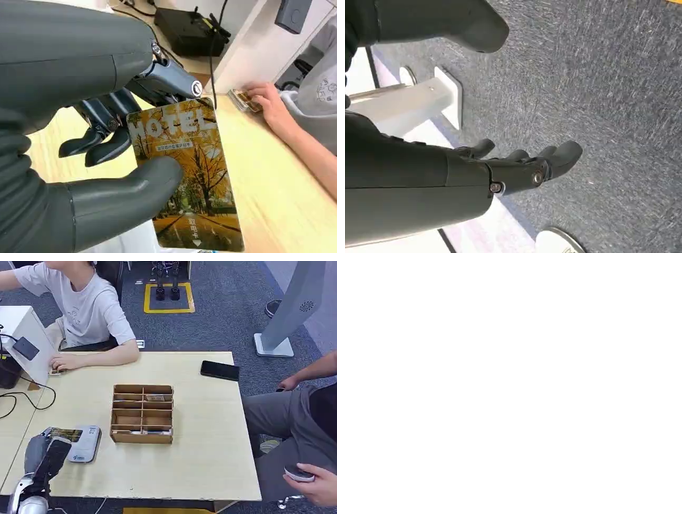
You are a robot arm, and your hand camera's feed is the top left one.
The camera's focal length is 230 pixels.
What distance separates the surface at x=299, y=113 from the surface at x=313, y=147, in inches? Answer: Roughly 6.7 inches.
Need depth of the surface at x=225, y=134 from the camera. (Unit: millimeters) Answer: Roughly 390 millimeters.
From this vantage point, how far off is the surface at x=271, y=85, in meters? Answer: Roughly 0.481 meters.
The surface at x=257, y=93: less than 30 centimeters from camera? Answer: No.
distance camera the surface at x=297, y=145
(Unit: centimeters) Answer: Roughly 43.1 centimeters.
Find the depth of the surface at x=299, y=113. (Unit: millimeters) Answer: Roughly 558 millimeters.
